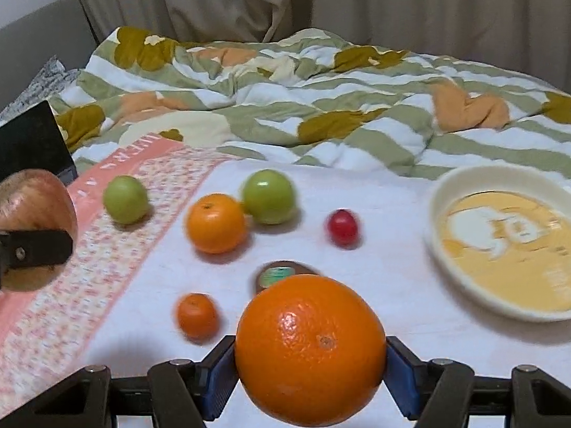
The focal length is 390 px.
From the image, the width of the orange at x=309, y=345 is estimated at 4.9 centimeters.
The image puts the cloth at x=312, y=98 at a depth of 97.2 centimeters.
